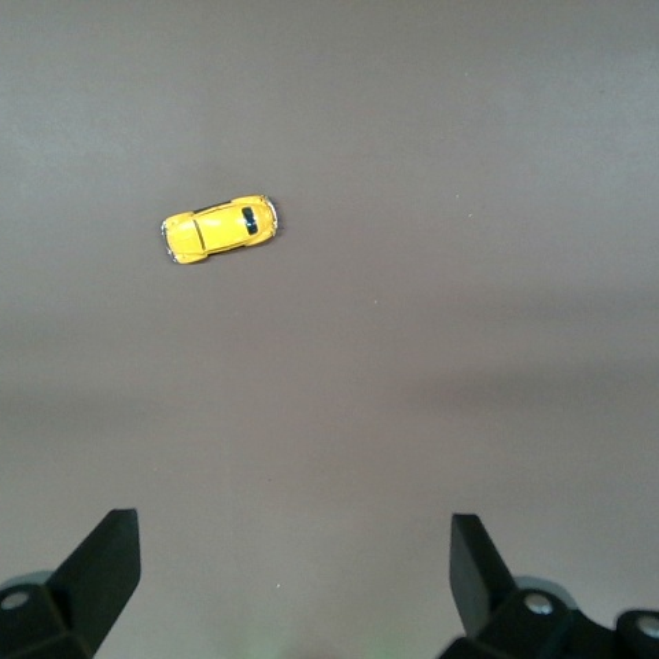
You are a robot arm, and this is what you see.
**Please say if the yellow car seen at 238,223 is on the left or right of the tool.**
Left.

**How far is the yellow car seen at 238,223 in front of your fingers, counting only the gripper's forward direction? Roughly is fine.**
35 cm.

